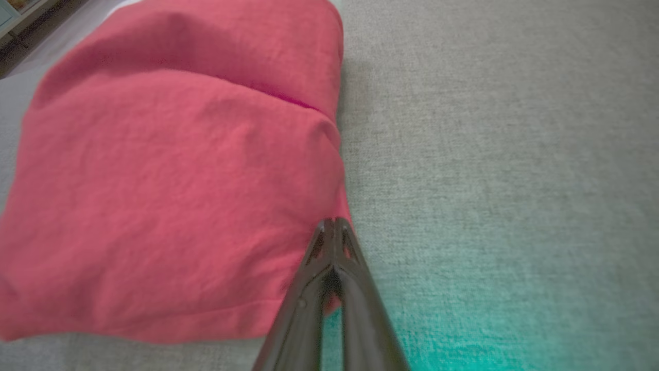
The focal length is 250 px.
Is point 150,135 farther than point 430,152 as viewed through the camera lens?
No

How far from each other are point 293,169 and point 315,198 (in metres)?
0.013

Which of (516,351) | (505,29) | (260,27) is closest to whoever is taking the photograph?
(516,351)

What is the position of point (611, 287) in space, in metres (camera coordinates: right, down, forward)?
(0.093, 0.027, 0.078)

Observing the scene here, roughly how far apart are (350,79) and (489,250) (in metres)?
0.111

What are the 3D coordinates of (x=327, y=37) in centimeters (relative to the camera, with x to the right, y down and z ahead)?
(-0.1, -7.6, 11.3)

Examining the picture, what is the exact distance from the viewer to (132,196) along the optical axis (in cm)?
8.3

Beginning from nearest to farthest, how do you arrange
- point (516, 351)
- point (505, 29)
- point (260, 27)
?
point (516, 351) → point (260, 27) → point (505, 29)

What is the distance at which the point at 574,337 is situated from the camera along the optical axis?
0.245 feet

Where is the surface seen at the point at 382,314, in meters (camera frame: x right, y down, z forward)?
(0.013, 0.026, 0.062)

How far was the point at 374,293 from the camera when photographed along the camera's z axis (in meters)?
0.067

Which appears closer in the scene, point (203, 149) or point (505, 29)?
point (203, 149)

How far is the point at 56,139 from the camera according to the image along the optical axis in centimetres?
8.6

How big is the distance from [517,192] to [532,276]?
0.105 ft

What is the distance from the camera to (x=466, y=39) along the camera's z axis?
0.482 feet

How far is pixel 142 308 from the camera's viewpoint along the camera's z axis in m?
0.079

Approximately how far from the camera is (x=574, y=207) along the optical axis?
3.59 inches

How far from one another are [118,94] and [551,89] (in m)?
0.188

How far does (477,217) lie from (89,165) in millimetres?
141

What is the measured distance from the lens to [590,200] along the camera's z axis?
0.300 ft

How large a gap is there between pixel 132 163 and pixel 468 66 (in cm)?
16.2

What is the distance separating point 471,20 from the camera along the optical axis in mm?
157
